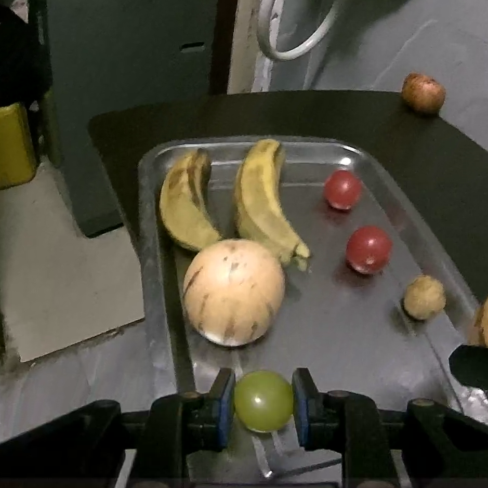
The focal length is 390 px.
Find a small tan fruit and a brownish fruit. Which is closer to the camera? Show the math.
Small tan fruit: at (424, 297), depth ~ 21.8 cm
Brownish fruit: at (423, 92), depth ~ 44.9 cm
Depths: 21.8 < 44.9
Closer: small tan fruit
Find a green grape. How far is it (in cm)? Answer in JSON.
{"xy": [263, 401], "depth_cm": 14.7}
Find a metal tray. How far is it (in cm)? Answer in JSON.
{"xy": [410, 216], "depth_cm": 28.0}
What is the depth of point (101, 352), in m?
0.977
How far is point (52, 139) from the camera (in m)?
1.011
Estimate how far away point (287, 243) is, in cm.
22.2
